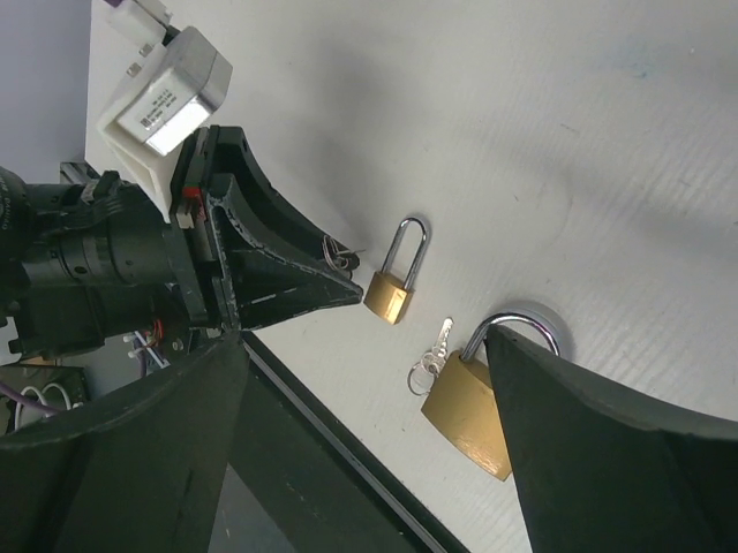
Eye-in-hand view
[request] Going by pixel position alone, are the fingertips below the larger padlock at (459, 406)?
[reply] no
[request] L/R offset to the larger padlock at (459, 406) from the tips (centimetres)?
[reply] 5.6 cm to the right
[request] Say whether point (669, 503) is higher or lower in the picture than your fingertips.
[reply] lower
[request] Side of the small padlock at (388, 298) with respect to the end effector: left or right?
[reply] right
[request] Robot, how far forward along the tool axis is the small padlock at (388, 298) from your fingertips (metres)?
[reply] approx. 0.103 m
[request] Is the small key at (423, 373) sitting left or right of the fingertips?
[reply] right
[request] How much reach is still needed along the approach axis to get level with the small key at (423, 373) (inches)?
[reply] approx. 2.6 in
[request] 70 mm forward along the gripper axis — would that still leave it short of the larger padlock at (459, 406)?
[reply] no
